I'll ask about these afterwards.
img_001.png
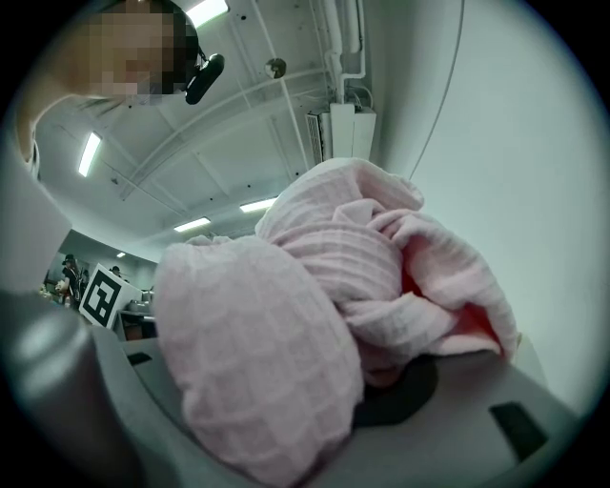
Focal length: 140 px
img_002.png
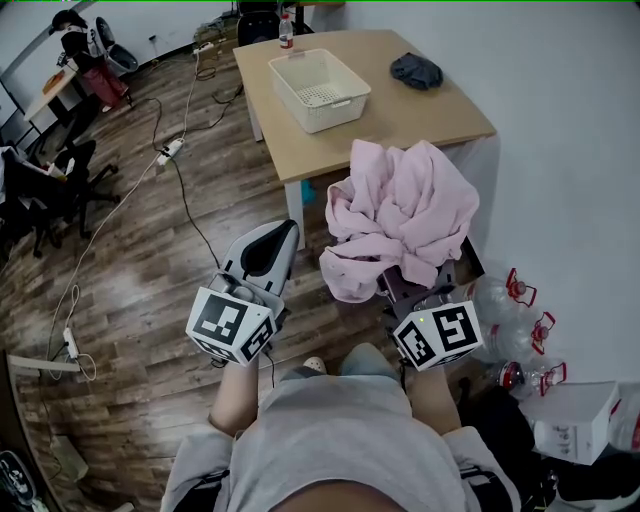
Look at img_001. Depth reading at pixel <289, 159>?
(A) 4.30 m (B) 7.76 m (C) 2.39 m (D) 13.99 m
(C)
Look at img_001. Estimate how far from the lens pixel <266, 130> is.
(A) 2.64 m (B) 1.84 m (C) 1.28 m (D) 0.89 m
(B)
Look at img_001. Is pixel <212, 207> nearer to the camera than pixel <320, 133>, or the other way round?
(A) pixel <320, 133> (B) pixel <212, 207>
(A)
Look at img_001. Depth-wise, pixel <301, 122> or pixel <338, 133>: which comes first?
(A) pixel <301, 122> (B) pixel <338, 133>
(B)
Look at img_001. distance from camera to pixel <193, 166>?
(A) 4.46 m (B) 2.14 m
(B)
